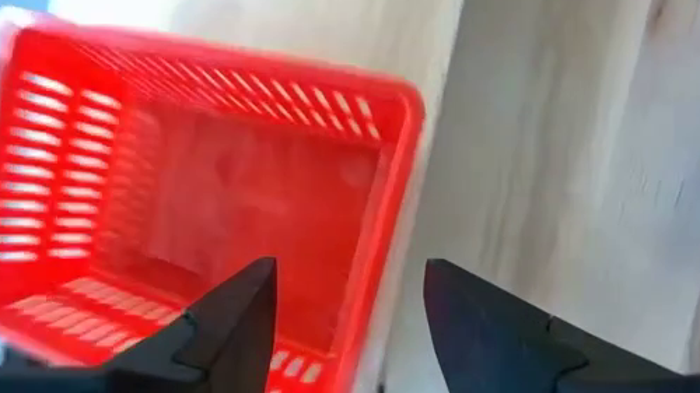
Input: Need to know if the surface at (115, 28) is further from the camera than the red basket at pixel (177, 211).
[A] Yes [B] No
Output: [B] No
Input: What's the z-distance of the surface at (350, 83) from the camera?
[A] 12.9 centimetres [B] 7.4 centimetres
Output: [A] 12.9 centimetres
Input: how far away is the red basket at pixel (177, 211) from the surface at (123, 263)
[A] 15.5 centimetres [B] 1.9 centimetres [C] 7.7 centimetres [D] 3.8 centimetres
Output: [D] 3.8 centimetres
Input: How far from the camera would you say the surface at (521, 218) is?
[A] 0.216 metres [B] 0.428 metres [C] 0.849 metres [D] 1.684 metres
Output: [A] 0.216 metres
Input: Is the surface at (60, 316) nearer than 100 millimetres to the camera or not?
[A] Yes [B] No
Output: [B] No
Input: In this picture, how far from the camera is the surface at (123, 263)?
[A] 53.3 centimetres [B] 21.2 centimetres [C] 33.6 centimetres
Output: [B] 21.2 centimetres
